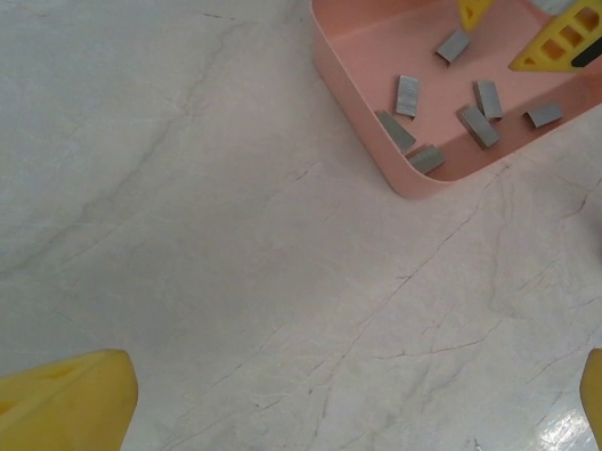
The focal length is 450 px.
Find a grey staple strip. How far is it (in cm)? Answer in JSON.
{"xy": [471, 117], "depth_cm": 27.3}
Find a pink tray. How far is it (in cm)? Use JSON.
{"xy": [382, 16], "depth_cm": 28.7}
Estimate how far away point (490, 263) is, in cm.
25.2
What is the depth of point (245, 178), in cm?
24.0
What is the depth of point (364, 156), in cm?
25.8
